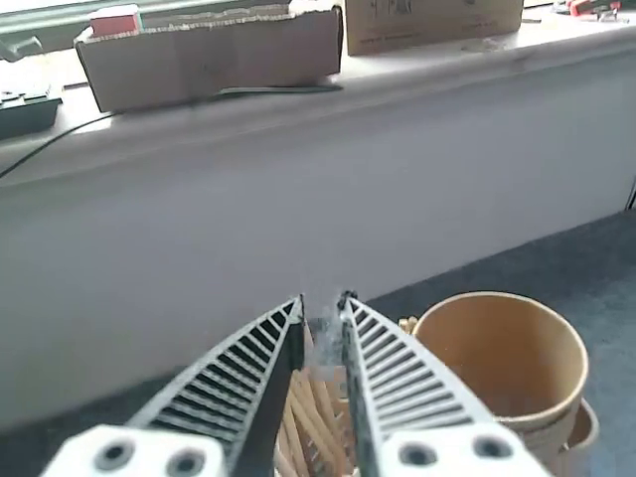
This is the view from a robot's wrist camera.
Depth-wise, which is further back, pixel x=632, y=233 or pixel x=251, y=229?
Probably pixel x=632, y=233.
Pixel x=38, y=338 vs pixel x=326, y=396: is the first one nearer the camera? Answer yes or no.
no
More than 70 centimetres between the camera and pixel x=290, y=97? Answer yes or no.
no
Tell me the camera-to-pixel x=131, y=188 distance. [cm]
36.5 centimetres or so.
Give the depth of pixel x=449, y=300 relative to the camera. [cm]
I'd say 23.0 centimetres.
